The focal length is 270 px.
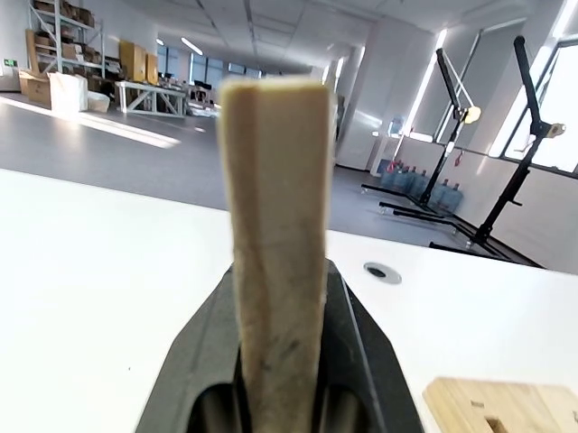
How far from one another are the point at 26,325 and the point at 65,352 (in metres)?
0.044

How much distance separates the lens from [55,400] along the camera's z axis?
0.169m

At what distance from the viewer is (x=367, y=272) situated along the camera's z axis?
400 millimetres

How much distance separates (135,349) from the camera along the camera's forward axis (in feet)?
0.701

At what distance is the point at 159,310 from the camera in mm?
252

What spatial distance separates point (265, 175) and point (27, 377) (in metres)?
0.233

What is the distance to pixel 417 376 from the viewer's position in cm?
25.5

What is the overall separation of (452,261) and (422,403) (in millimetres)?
350

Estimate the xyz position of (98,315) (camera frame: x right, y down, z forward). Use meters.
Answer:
(-0.161, 0.067, 0.233)

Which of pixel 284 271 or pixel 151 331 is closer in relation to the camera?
pixel 284 271

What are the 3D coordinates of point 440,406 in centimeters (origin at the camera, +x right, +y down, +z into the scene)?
(12.2, 13.7, 22.1)

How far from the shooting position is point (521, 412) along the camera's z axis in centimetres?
21.7

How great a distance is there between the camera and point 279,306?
5.4cm

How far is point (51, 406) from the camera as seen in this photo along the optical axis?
0.543 feet

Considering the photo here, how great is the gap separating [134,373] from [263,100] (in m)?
0.220

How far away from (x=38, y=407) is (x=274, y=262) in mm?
210

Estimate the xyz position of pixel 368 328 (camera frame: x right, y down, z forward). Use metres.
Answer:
(0.019, 0.022, 0.064)

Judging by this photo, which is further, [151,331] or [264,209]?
[151,331]

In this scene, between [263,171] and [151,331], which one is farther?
[151,331]

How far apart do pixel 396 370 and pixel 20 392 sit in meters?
0.230

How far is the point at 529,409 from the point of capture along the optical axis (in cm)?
22.2
